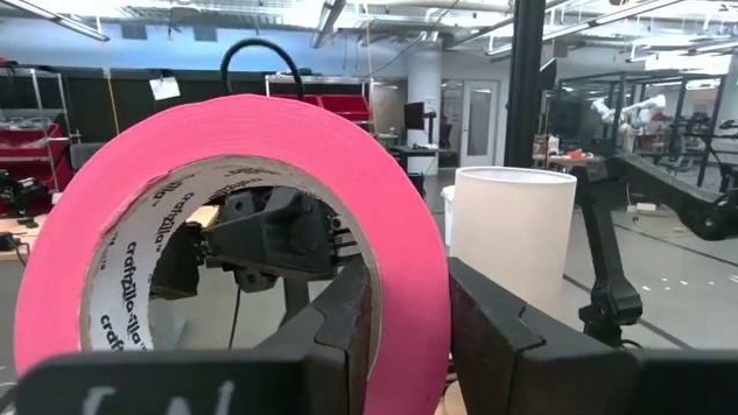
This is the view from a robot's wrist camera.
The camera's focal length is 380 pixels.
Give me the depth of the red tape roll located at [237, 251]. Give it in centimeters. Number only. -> 20.0
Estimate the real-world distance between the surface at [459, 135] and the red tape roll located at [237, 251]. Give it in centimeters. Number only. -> 536.7
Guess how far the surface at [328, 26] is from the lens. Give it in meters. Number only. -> 4.959
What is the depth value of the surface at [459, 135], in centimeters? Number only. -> 529.2
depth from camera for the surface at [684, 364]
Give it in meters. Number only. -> 0.034
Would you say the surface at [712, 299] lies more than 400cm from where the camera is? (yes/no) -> No.
